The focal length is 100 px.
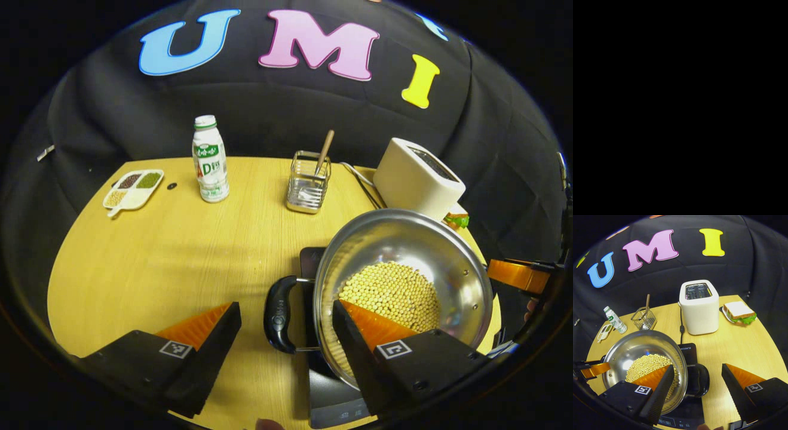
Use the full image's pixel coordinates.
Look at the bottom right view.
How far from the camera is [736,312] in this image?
32.9 cm

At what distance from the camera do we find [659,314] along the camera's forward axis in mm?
565

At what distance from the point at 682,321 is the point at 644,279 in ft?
1.558

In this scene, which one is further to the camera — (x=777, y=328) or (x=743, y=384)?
(x=777, y=328)

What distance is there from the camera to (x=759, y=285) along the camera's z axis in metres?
0.529

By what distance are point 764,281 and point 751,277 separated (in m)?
0.141

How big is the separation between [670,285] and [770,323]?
87.9cm

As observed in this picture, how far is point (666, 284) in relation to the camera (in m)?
0.652

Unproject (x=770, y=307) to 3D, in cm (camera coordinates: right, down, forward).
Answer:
(69.3, -14.7, 50.2)

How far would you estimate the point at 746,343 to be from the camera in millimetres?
269

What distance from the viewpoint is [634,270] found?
0.541 metres

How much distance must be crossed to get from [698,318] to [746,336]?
0.196 metres

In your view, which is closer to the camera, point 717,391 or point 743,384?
point 743,384

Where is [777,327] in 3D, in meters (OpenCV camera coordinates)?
(0.749, 0.040, 0.461)

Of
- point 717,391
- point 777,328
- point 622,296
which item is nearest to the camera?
point 717,391

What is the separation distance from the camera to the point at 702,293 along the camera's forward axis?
0.299m

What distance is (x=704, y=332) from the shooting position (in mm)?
343
